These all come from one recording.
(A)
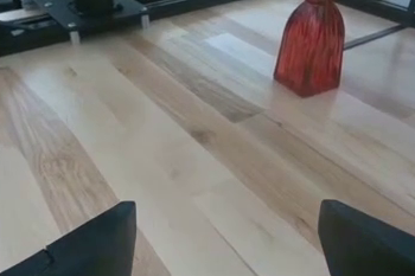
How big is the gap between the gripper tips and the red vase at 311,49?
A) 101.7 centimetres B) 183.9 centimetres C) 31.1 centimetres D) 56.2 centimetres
C)
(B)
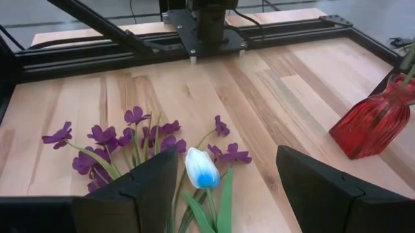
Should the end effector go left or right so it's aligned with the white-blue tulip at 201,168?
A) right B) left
B)
